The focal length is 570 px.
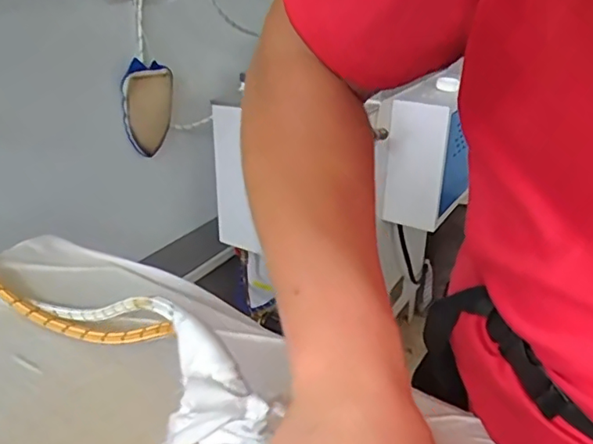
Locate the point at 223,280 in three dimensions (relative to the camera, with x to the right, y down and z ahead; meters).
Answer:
(-0.229, 0.183, 1.779)

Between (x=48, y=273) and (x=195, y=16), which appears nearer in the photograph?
(x=48, y=273)

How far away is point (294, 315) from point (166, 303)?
0.146 m

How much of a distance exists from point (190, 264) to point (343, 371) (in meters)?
1.435

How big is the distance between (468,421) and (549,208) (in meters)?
0.250

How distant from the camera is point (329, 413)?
274 mm

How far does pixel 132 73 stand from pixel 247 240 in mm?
524

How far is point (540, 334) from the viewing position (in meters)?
0.347

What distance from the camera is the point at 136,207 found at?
1.524m

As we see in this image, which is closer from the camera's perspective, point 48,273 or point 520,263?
point 520,263

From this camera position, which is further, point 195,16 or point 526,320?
point 195,16

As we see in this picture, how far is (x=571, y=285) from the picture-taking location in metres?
0.317

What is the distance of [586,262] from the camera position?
0.991 ft

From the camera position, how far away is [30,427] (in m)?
0.494

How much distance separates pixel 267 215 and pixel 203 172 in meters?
1.295

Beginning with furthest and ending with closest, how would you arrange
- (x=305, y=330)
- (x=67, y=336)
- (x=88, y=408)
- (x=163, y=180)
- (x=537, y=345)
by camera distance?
(x=163, y=180), (x=67, y=336), (x=88, y=408), (x=537, y=345), (x=305, y=330)

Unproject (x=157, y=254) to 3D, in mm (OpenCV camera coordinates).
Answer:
(-389, 91, 1591)

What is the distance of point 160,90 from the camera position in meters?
1.355

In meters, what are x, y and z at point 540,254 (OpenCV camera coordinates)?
(0.146, 0.019, 0.339)

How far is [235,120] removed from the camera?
145.5 cm

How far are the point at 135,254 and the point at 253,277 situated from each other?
351 millimetres

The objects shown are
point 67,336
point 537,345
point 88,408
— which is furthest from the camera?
point 67,336

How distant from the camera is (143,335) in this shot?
0.505 meters
